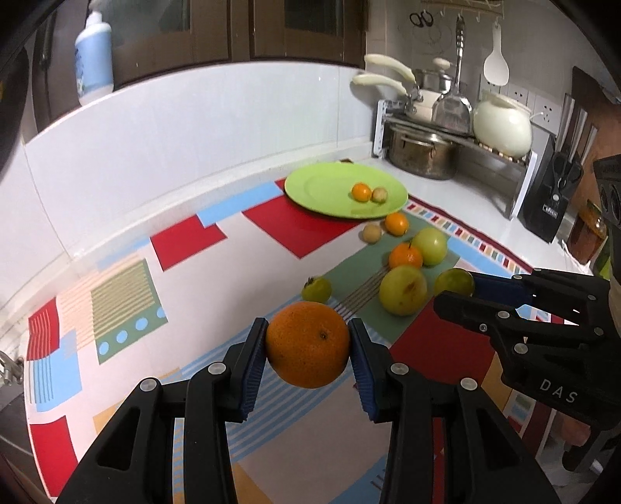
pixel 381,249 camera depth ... 12.1 inches
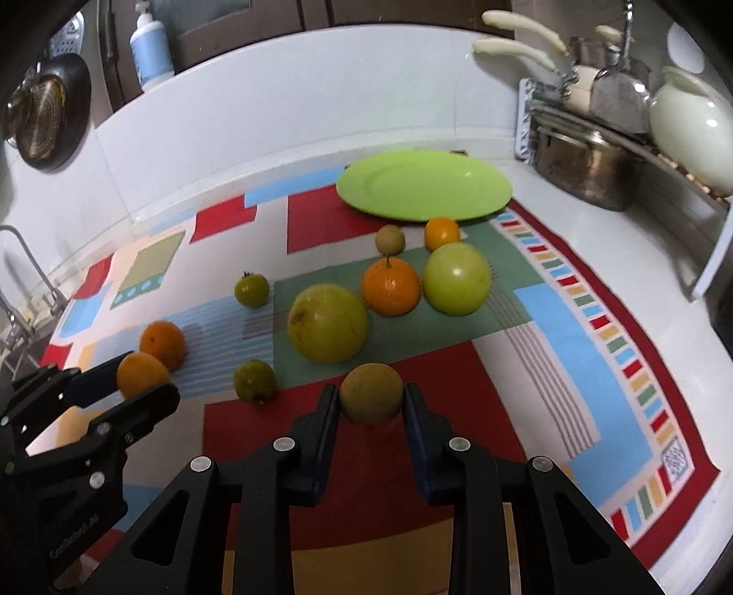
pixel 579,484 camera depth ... 4.1 inches
